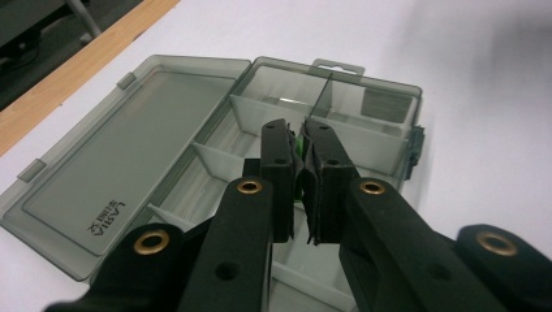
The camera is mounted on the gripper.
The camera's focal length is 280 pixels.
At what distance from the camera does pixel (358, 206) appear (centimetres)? 7
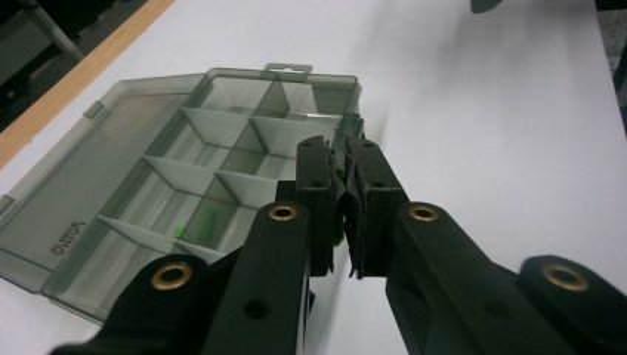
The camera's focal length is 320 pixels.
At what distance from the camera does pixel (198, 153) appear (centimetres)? 27
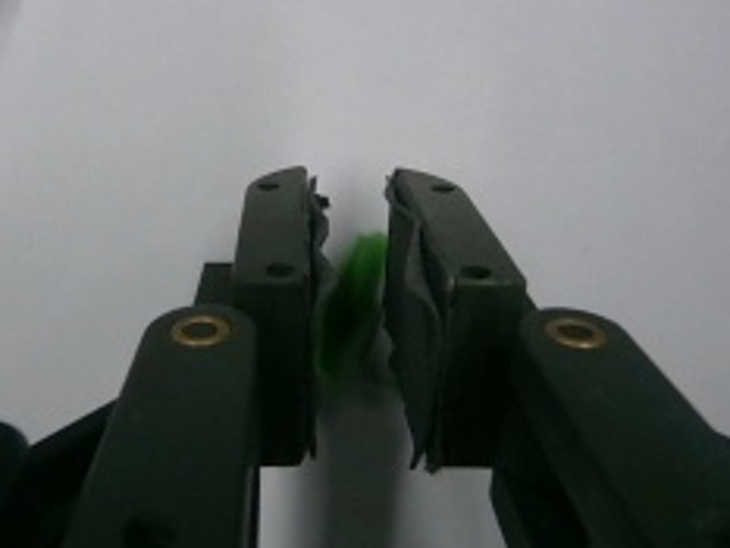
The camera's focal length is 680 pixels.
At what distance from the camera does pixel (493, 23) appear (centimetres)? 13
